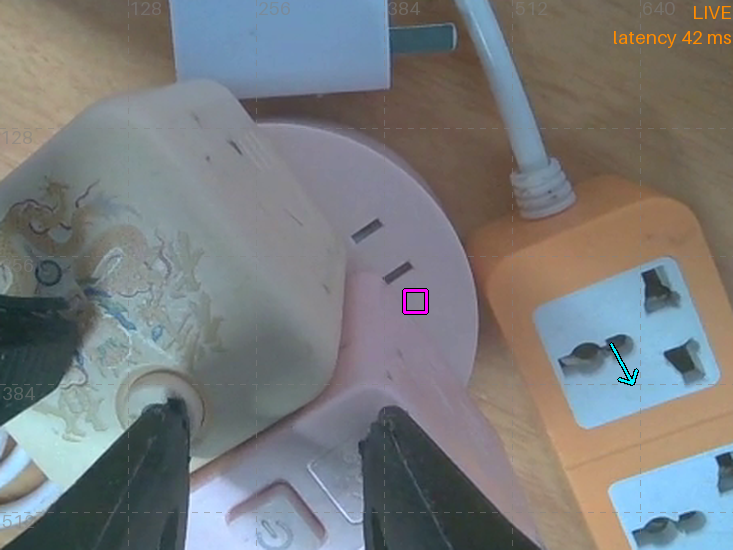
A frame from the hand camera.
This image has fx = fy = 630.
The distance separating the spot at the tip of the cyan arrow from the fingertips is 9.9 centimeters.
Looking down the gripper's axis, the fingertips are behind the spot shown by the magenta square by 5.7 centimeters.
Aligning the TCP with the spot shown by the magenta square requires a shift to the right.
